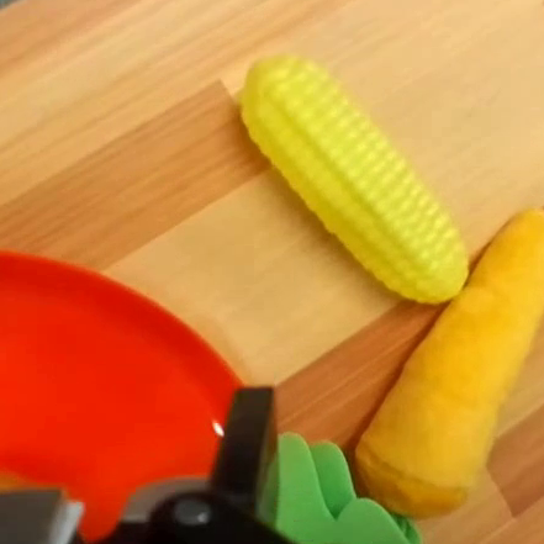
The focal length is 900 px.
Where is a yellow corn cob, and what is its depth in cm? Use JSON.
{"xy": [358, 186], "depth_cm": 25.9}
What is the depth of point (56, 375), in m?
0.27
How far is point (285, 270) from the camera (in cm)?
28.7
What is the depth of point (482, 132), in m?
0.30
